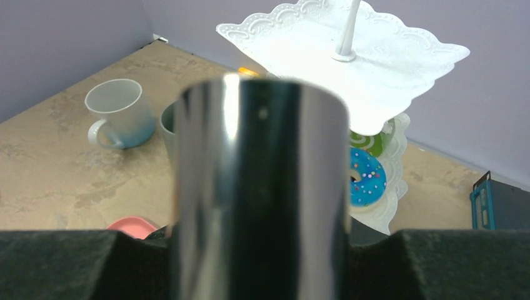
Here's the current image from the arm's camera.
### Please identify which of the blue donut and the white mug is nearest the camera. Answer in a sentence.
Out of the blue donut and the white mug, closest to the camera is the blue donut.

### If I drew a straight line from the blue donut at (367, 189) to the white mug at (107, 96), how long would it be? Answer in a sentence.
The distance separating the blue donut at (367, 189) and the white mug at (107, 96) is roughly 44.5 cm.

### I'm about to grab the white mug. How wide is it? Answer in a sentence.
A grasp on the white mug requires a jaw opening of about 8.7 cm.

